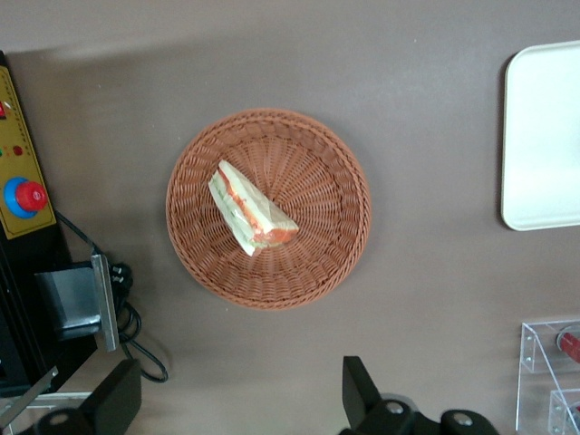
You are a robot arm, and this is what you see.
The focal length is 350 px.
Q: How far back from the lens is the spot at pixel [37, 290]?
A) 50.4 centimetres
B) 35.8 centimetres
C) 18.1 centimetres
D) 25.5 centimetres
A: A
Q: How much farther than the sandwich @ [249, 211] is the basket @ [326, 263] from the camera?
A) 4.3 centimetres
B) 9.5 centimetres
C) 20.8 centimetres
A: B
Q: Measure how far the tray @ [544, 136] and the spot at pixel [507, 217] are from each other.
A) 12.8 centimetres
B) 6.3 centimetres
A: A
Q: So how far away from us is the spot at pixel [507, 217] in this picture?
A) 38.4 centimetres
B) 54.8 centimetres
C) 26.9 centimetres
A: B
